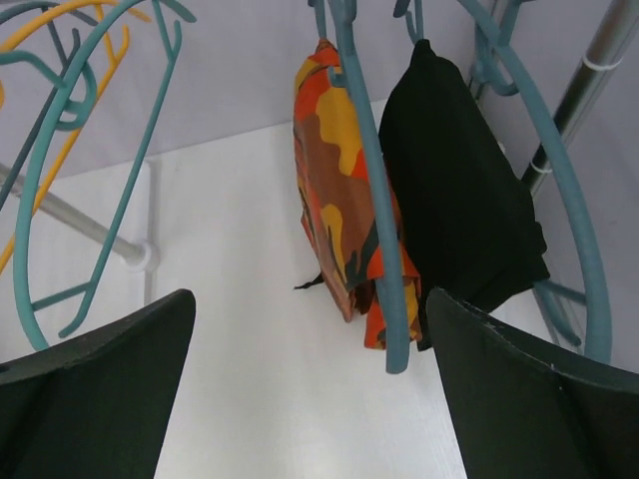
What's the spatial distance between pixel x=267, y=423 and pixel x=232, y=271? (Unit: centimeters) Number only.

23.3

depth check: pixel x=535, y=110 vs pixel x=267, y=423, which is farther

pixel x=267, y=423

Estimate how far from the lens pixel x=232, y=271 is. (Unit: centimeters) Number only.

62.9

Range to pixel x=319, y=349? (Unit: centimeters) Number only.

56.7

